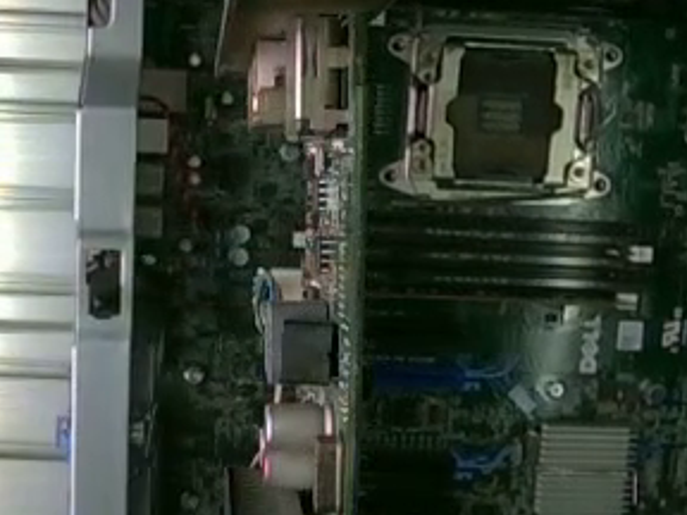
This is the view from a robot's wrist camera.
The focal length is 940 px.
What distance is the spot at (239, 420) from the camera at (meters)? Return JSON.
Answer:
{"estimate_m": 0.420}
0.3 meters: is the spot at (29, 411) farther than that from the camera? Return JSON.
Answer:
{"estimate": true}
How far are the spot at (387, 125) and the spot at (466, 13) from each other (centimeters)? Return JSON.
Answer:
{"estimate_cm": 5.8}
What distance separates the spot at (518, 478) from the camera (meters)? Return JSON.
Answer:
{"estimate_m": 0.441}
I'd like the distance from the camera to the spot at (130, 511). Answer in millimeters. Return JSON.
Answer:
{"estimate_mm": 271}
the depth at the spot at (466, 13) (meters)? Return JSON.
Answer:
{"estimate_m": 0.420}
